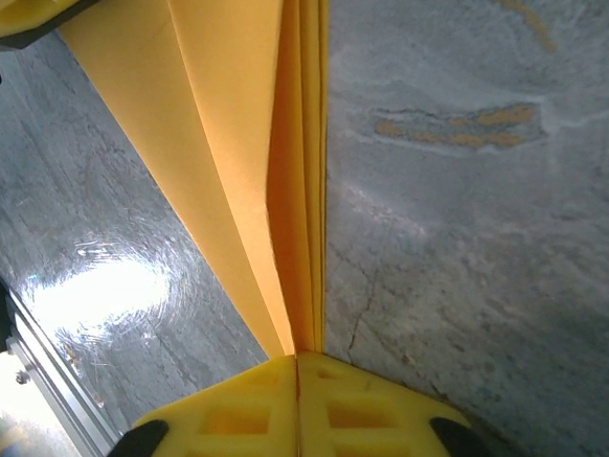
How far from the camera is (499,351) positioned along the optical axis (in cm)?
6.4

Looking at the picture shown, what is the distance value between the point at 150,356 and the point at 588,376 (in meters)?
0.136

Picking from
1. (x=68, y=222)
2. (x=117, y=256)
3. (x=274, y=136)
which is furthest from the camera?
(x=68, y=222)

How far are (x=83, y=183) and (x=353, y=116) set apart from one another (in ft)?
0.387

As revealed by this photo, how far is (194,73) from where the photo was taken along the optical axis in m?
0.088

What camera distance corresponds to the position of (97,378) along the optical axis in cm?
19.7

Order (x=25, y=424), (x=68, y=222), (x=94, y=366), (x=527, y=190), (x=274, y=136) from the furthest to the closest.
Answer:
(x=25, y=424), (x=94, y=366), (x=68, y=222), (x=274, y=136), (x=527, y=190)

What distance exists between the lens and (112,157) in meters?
0.127

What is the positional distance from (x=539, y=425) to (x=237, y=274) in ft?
0.221

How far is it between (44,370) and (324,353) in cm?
26.4

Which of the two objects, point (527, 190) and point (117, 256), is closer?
point (527, 190)

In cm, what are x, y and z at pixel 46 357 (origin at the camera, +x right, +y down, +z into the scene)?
(-16.4, 8.2, 25.5)

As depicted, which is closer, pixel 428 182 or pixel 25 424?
pixel 428 182

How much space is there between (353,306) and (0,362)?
0.402m

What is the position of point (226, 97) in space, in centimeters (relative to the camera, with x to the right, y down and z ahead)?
(-1.6, -2.7, 8.3)

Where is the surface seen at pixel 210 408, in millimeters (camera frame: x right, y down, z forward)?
(-16, 31, 70)

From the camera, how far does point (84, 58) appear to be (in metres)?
0.118

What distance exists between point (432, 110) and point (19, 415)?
464 millimetres

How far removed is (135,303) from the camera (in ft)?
0.477

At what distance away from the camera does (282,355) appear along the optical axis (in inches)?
3.79

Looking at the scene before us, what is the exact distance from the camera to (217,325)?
11.4cm

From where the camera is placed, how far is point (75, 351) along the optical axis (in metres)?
0.209

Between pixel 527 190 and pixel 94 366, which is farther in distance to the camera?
pixel 94 366
